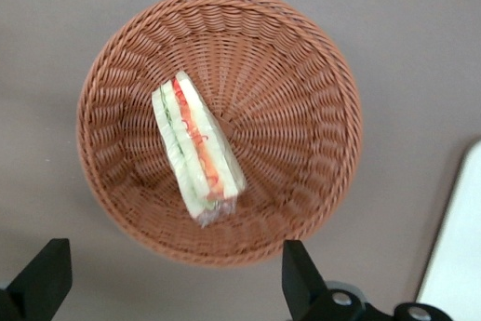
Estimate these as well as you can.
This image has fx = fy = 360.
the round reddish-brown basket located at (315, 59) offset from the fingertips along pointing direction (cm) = 22
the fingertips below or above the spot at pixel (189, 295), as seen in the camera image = above
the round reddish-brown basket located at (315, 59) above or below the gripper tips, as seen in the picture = above
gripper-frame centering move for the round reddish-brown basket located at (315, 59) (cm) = right: 12; up: 9
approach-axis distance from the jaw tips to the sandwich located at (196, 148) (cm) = 17
